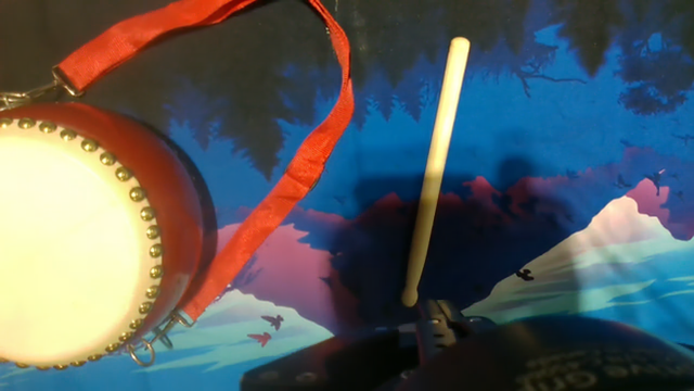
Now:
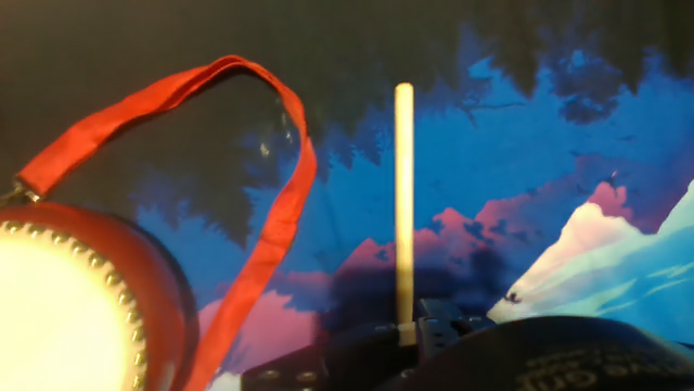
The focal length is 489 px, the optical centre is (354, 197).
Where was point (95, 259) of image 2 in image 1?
[122, 173]
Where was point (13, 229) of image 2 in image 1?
[46, 130]
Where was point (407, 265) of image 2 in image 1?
[426, 226]
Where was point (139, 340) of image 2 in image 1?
[156, 256]
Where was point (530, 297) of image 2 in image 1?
[544, 276]
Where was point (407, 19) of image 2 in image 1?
out of view
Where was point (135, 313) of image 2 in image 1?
[154, 230]
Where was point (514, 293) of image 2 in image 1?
[528, 270]
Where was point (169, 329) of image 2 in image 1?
[186, 248]
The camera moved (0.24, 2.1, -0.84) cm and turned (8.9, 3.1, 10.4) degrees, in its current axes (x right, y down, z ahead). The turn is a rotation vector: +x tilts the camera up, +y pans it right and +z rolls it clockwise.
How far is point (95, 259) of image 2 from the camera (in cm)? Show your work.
Same point in image 1: (122, 173)
Lens distortion: small
Corrected for the turn = (122, 173) rotated by (-8.9, -3.1, -10.4) degrees = (92, 296)
Disparity in y = 296 − 259 = 37 px
Pixels from centre = 296 − 197 = 99 px
Depth = (focal length × move down − pixels from centre × move ahead) ÷ disparity = (489 × 2.1 − 99 × (-0.84)) ÷ 37 = (1026.9 − (-83.16)) ÷ 37 = 1110.06 ÷ 37 = 30.0 cm
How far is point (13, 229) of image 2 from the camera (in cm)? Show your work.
Same point in image 1: (46, 130)
Lens distortion: small
Corrected for the turn = (46, 130) rotated by (-8.9, -3.1, -10.4) degrees = (7, 266)
Disparity in y = 266 − 229 = 37 px
Pixels from centre = 266 − 197 = 69 px
Depth = (focal length × move down − pixels from centre × move ahead) ÷ disparity = (489 × 2.1 − 69 × (-0.84)) ÷ 37 = (1026.9 − (-57.96)) ÷ 37 = 1084.86 ÷ 37 = 29.3 cm
